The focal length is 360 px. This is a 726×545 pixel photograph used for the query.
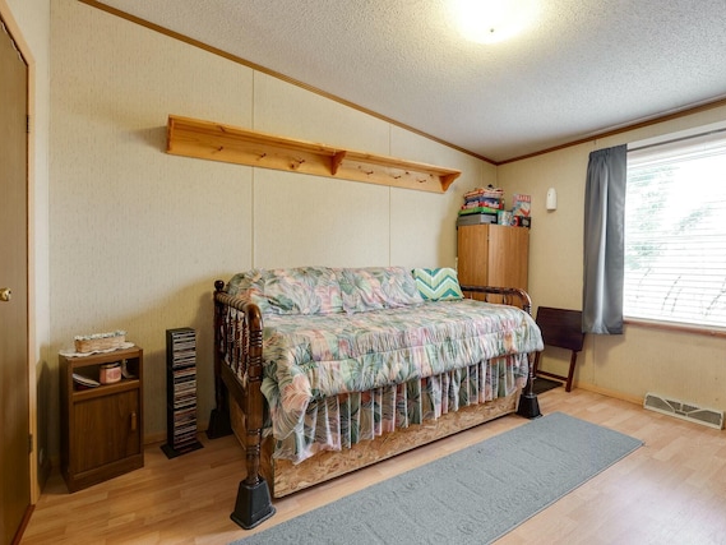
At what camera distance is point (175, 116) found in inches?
81.8

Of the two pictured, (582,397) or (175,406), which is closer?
(175,406)

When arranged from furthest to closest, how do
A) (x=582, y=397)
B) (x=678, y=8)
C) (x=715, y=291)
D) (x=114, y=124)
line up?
1. (x=582, y=397)
2. (x=715, y=291)
3. (x=114, y=124)
4. (x=678, y=8)

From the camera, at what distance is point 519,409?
262 centimetres

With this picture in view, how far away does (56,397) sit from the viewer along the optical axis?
76.9 inches

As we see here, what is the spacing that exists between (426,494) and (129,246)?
6.95 ft

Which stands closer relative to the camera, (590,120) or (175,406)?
(175,406)

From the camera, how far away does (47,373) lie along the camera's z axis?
1.93 m

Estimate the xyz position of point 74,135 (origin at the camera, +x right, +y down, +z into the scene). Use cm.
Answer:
(-157, -74, 199)

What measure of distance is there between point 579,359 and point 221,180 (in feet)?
11.3

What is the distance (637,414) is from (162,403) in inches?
134

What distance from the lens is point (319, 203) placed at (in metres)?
2.83

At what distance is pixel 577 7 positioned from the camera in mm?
1698

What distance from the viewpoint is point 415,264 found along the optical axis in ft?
11.3

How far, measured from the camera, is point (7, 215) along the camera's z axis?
4.45 ft

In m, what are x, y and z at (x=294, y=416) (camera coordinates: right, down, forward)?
(-0.27, 0.58, 1.44)

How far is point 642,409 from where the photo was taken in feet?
9.13

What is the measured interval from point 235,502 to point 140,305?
4.12 ft

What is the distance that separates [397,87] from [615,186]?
206cm

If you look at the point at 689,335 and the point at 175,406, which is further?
the point at 689,335

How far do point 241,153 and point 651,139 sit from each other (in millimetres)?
3195

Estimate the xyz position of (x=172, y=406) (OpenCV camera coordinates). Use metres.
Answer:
(-1.10, 0.78, 2.11)

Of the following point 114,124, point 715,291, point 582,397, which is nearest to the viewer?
point 114,124
